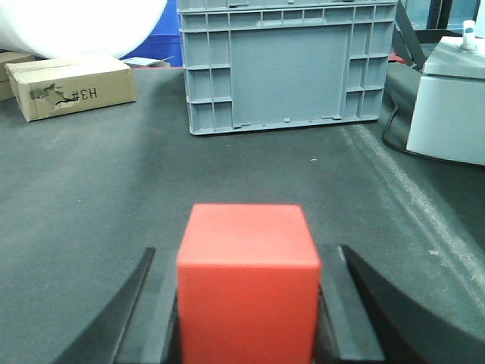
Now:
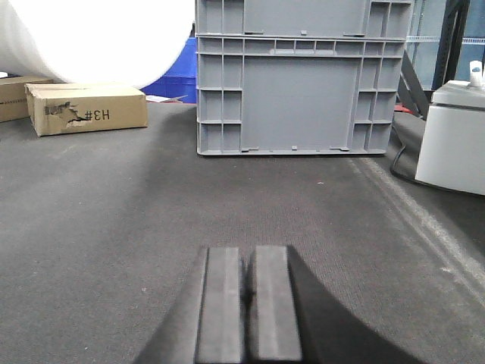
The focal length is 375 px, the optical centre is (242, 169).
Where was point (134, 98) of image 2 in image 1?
[120, 74]
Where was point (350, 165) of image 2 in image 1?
[343, 136]
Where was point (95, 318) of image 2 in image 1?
hidden
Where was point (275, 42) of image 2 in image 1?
[261, 13]
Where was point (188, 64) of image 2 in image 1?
[172, 21]
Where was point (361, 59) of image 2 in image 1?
[352, 25]
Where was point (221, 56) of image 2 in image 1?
[206, 33]
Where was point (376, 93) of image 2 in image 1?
[367, 59]
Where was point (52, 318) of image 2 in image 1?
[70, 334]
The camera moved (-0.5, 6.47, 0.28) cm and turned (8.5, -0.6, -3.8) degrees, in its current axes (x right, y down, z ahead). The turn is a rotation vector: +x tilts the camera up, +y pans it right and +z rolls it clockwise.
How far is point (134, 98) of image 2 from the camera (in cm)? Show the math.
Match in image 1: (120, 74)
Lens distortion: small
Corrected for the turn = (120, 74) rotated by (-8.5, 0.6, 3.8) degrees = (132, 124)
Disparity in y = 124 - 98 = 26 px
Pixels from centre = 124 - 169 = -45 px
Depth = (focal length × move down - pixels from centre × move ahead) / disparity = (375 × 6.47 - (-45) × 0.28) / 26 = (2426.25 - (-12.6)) / 26 = 2438.85 / 26 = 93.8 cm
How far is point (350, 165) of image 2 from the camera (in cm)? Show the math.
Match in image 1: (343, 136)
Lens distortion: small
Corrected for the turn = (343, 136) rotated by (-8.5, 0.6, 3.8) degrees = (347, 199)
Disparity in y = 199 - 165 = 34 px
Pixels from centre = 199 - 169 = 30 px
Depth = (focal length × move down - pixels from centre × move ahead) / disparity = (375 × 6.47 - 30 × 0.28) / 34 = (2426.25 - 8.4) / 34 = 2417.85 / 34 = 71.1 cm
